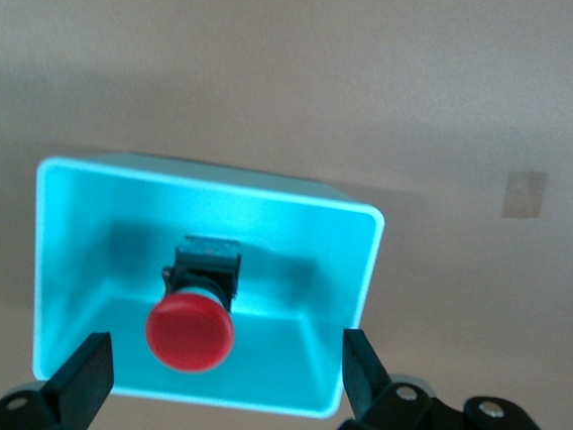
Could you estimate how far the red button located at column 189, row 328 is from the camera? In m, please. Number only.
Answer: 0.16
